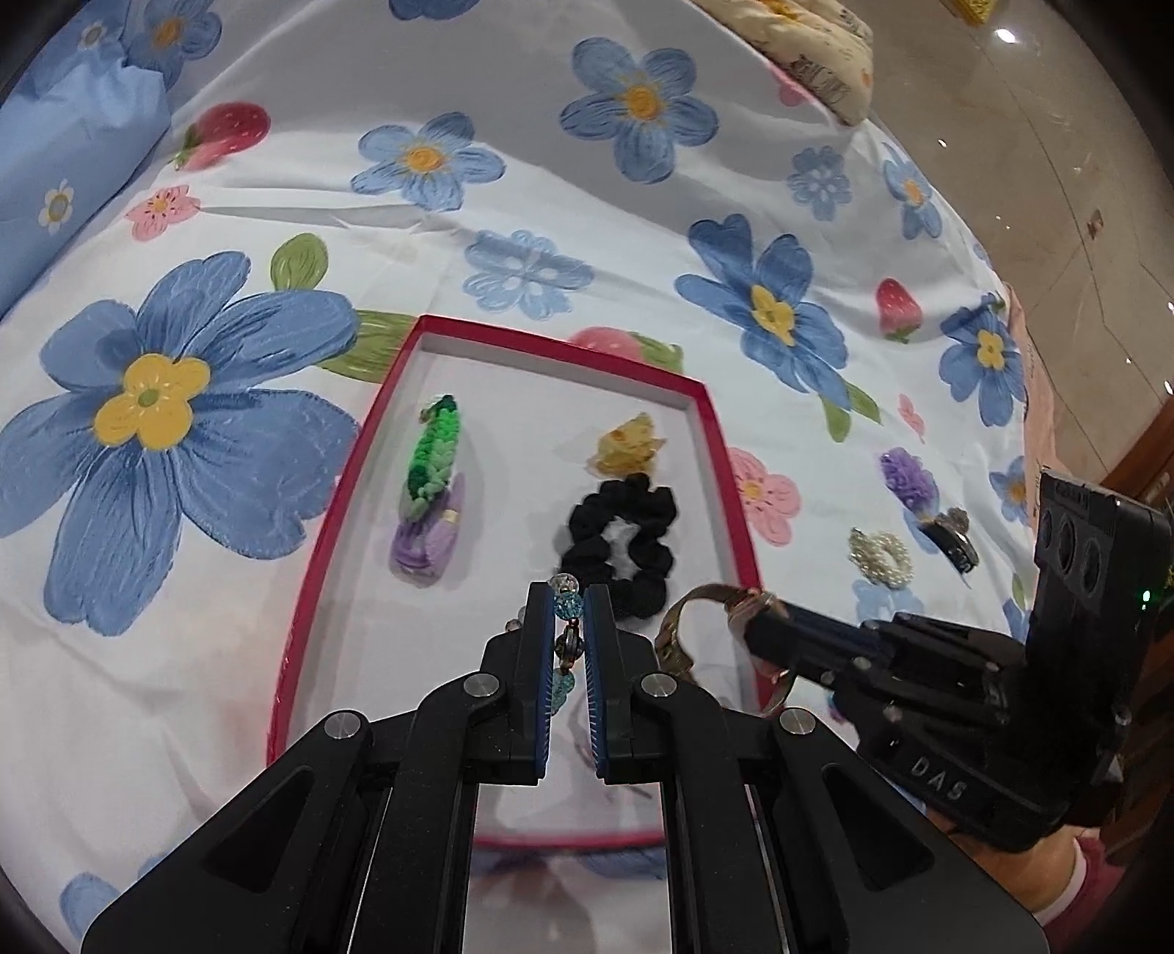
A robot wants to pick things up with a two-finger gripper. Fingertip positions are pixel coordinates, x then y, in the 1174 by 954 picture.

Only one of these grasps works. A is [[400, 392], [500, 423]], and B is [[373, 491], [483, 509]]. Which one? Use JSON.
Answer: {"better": "B", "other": "off_balance"}

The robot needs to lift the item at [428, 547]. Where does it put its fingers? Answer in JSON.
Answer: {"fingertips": [[387, 467], [464, 487]]}

